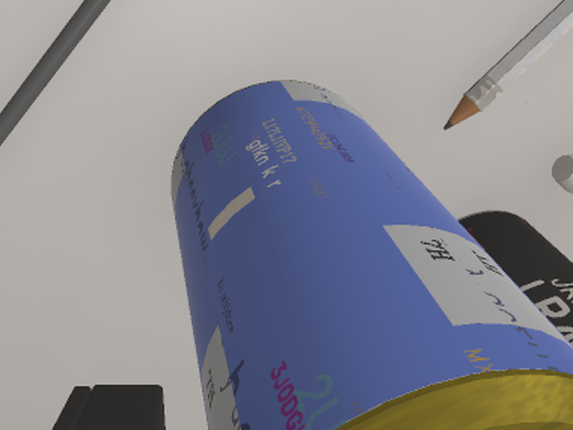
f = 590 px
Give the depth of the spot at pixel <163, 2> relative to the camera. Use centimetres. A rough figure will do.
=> 15 cm.
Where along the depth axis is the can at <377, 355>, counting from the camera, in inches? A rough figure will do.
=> 3 in.
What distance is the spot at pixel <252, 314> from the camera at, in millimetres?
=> 101 mm.
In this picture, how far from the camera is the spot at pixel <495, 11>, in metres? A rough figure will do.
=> 0.18 m.
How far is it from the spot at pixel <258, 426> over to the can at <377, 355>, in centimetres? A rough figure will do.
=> 2 cm.
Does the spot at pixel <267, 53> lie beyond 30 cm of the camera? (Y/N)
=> N.
